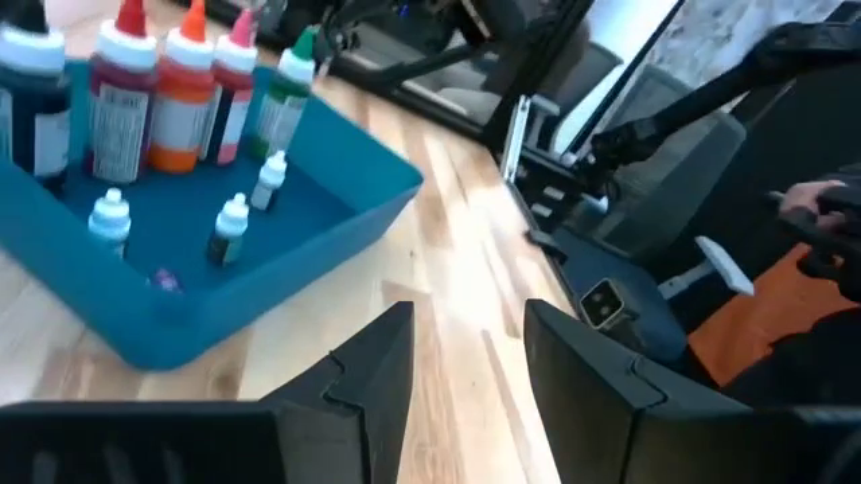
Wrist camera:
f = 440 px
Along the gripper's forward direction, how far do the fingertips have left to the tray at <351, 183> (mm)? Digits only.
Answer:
312
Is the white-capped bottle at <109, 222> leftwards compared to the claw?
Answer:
Yes.
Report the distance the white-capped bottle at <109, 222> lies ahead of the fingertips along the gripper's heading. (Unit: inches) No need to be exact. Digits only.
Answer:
4
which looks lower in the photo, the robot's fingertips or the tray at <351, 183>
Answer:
The robot's fingertips.
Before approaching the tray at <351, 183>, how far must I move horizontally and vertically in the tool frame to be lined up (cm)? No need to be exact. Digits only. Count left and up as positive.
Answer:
+9, -3
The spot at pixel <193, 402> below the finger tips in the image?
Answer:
Yes.
